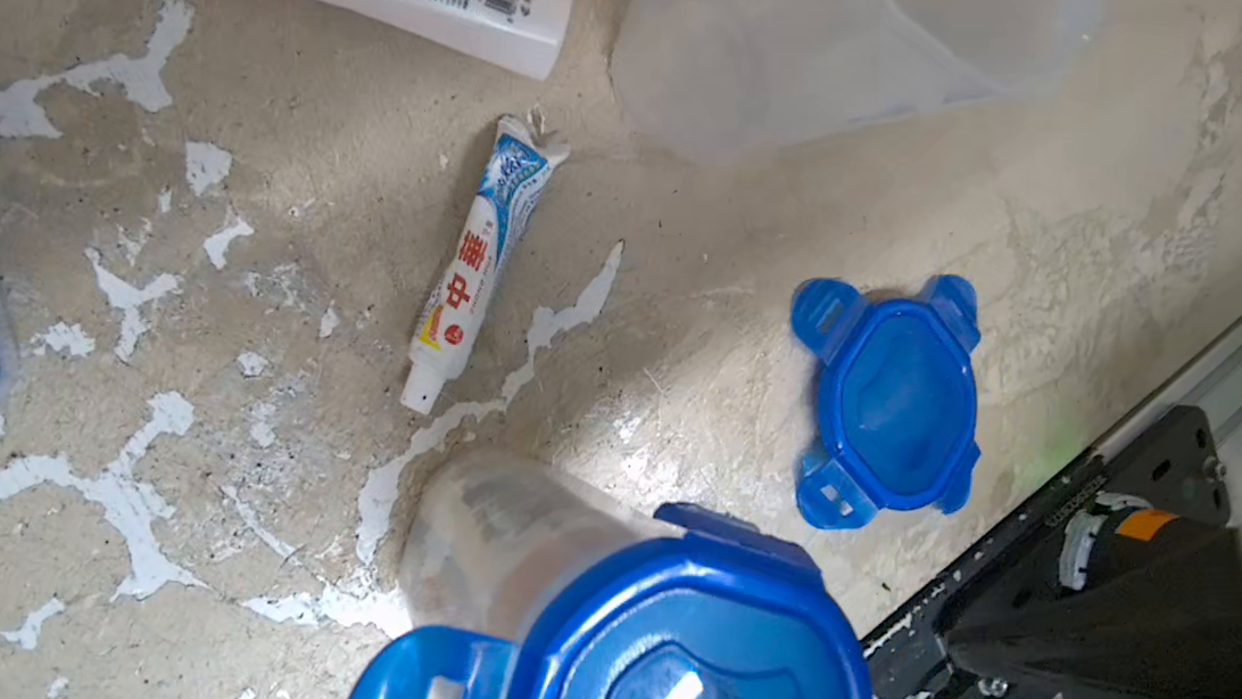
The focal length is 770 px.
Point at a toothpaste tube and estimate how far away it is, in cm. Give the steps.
Pixel: (516, 171)
Endpoints: (406, 404), (532, 139)
Span in pixels = √((532 − 406)² + (404 − 139)²) = 293 px
True span ≈ 9.4 cm
Distance = focal length × true span / span in pixels = 770 × 9.4 / 293 = 24.7 cm
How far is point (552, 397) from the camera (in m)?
0.286
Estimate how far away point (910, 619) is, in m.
0.355
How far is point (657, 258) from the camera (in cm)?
30.0
